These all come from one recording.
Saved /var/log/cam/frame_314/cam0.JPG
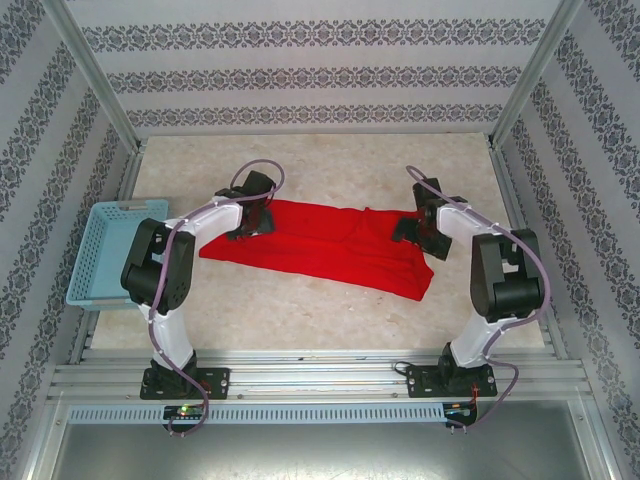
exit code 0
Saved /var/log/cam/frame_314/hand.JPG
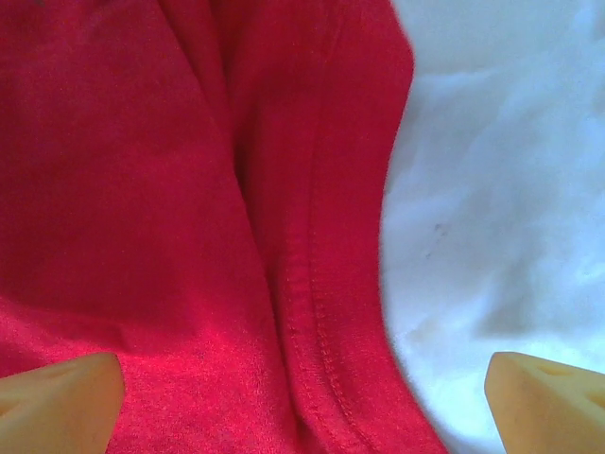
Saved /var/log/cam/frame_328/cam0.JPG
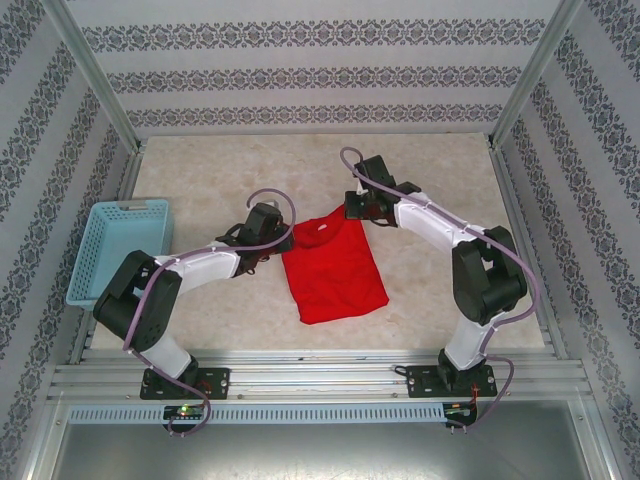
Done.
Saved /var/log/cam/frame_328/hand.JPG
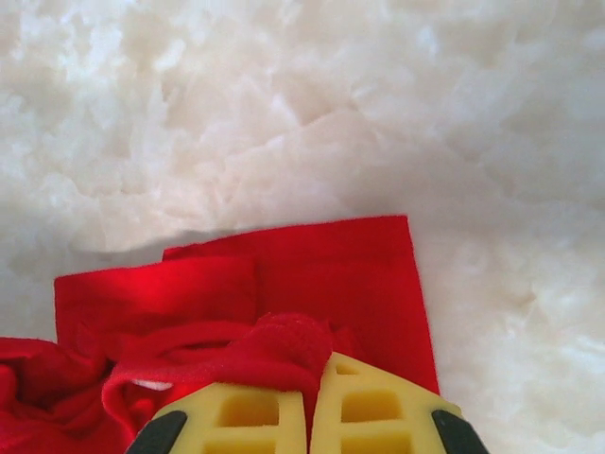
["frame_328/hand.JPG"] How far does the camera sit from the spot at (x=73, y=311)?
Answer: The camera is separated from the spot at (x=73, y=311) by 8.7 in.
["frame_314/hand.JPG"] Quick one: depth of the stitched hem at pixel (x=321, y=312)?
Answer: The z-distance from the camera to the stitched hem at pixel (x=321, y=312) is 4.1 in.
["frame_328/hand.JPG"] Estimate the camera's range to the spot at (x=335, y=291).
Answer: The camera is separated from the spot at (x=335, y=291) by 7.3 in.
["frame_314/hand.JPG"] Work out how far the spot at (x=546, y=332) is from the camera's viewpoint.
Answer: From the lens, the spot at (x=546, y=332) is about 4.0 in away.
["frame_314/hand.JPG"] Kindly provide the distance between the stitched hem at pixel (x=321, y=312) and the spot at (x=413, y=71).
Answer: The straight-line distance between the stitched hem at pixel (x=321, y=312) and the spot at (x=413, y=71) is 2.6 in.
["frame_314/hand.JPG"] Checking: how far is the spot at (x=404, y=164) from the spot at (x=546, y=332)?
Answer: Straight-line distance, the spot at (x=404, y=164) to the spot at (x=546, y=332): 2.5 in.
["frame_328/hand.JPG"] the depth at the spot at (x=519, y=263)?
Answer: Along the camera's viewing axis, the spot at (x=519, y=263) is 6.8 in out.
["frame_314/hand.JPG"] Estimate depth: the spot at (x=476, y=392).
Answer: The range from the camera to the spot at (x=476, y=392) is 4.3 in.
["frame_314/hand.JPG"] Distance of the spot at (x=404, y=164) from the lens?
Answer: From where the picture was taken, the spot at (x=404, y=164) is about 3.7 in away.
